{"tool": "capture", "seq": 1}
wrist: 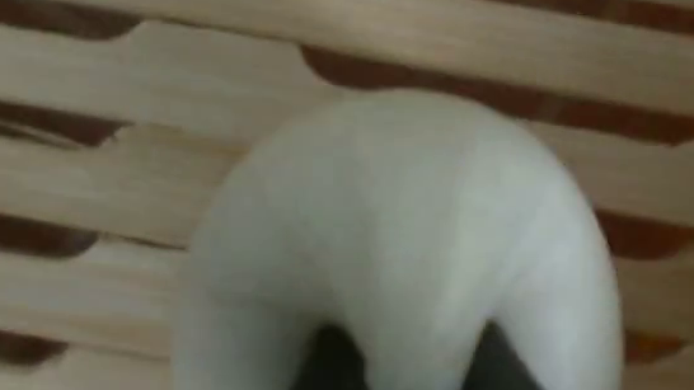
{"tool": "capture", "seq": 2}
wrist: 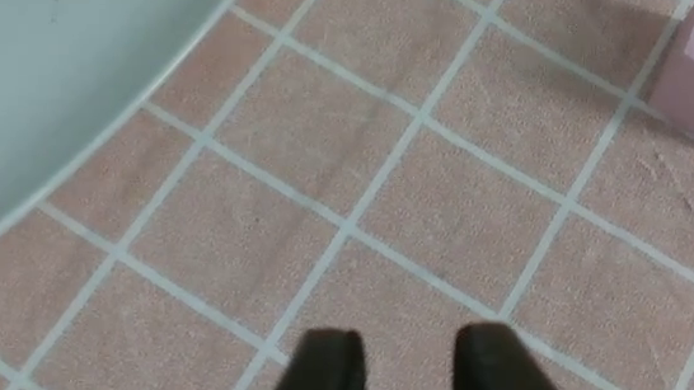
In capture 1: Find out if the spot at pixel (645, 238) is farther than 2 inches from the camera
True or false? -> true
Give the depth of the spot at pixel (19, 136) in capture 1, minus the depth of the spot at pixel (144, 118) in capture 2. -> -7 inches
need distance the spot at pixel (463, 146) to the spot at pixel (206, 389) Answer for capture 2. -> 4 inches
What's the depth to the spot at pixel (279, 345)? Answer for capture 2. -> 12 inches
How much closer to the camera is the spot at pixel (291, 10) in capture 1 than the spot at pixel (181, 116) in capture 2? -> 7 inches
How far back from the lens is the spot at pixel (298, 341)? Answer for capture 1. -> 5 inches
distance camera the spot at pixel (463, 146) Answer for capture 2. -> 13 inches
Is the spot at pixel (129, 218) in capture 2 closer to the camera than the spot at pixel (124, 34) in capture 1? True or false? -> false
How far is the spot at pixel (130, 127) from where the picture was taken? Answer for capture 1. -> 6 inches
